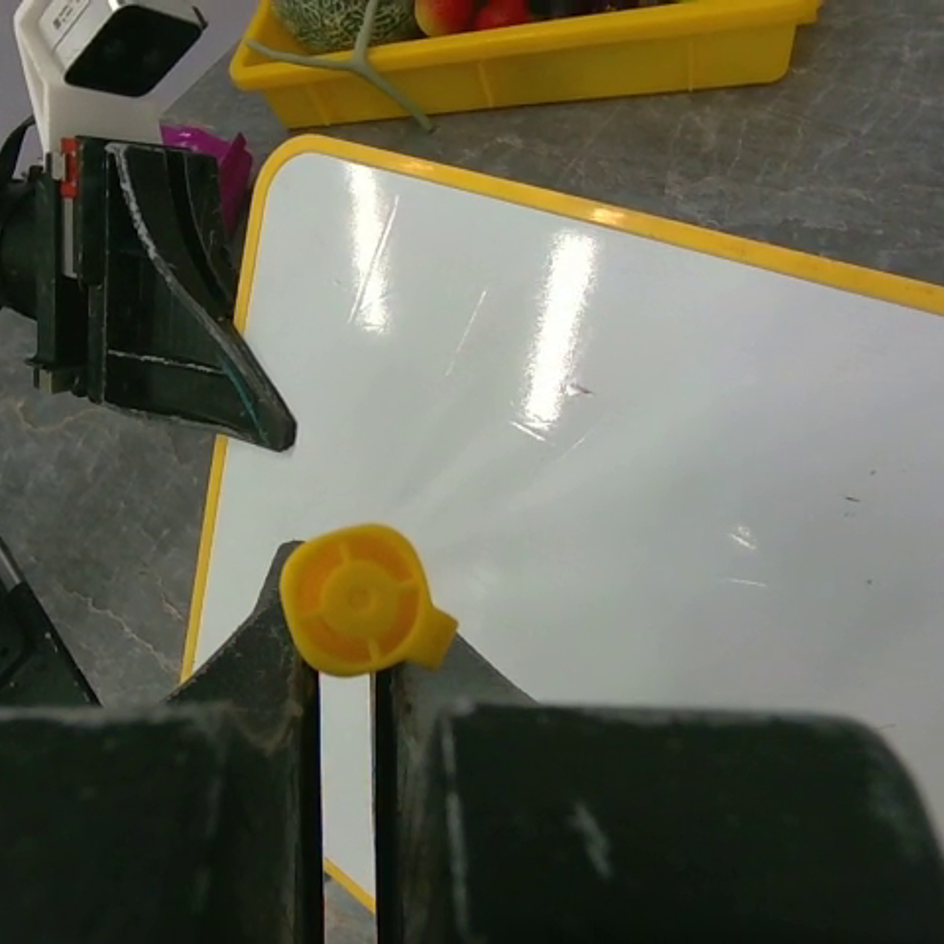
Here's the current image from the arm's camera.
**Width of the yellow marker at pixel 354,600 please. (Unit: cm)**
1.7

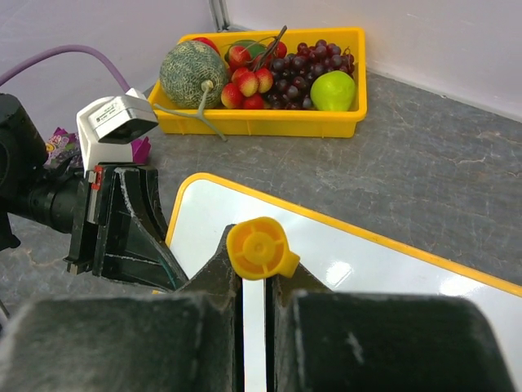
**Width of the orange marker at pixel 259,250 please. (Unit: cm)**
1.7

